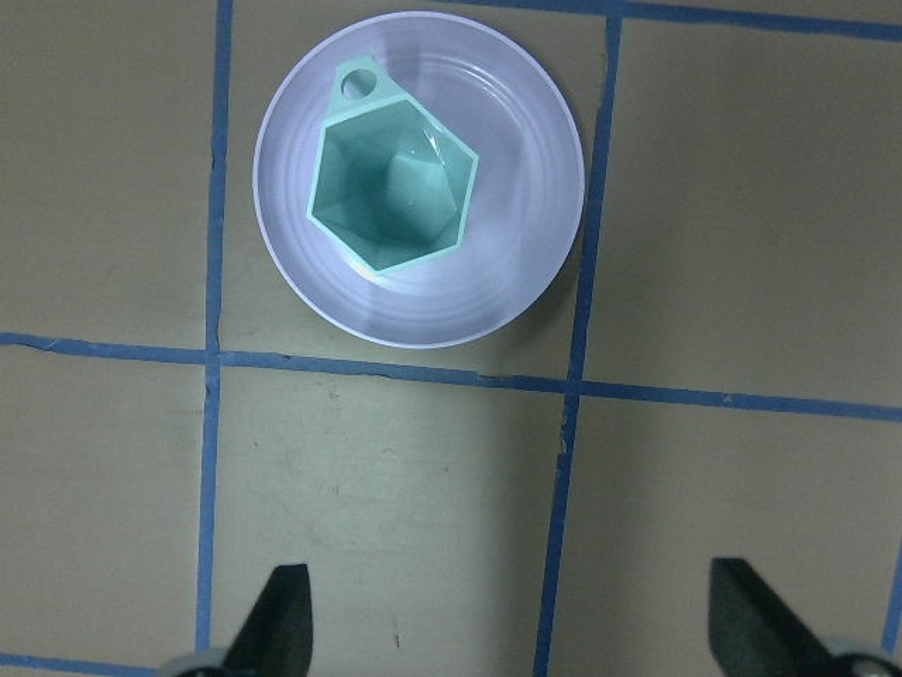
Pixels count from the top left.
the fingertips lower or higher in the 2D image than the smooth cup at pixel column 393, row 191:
lower
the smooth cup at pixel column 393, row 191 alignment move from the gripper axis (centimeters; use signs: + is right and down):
[-5.3, -12.3]
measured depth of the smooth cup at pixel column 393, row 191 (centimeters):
41.7
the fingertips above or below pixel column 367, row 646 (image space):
above
